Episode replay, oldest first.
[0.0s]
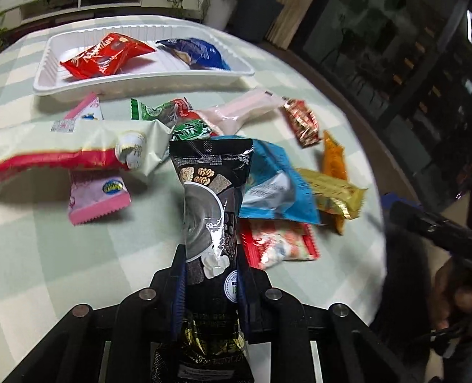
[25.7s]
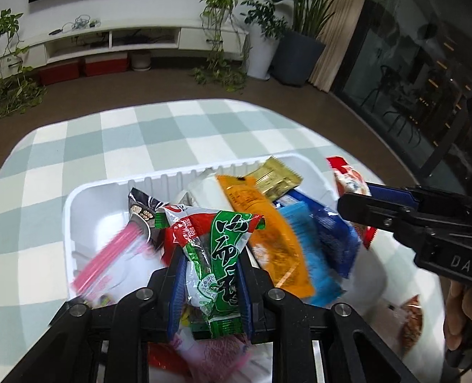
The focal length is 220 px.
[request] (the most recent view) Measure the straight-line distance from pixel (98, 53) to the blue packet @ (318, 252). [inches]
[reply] ~68 inches
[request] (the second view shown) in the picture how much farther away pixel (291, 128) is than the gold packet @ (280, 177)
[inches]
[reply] Pixel (291, 128) is farther by 7 inches.
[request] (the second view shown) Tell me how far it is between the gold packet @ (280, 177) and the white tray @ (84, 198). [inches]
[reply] About 7 inches.
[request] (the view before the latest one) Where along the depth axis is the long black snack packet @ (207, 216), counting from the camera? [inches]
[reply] 4 inches from the camera.
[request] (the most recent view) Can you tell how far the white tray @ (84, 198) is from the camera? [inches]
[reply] The white tray @ (84, 198) sits about 6 inches away.
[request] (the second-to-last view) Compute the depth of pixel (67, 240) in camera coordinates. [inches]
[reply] About 5 inches from the camera.
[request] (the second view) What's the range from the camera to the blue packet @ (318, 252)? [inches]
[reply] Roughly 7 inches from the viewpoint.
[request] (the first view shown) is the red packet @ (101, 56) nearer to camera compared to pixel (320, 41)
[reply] yes
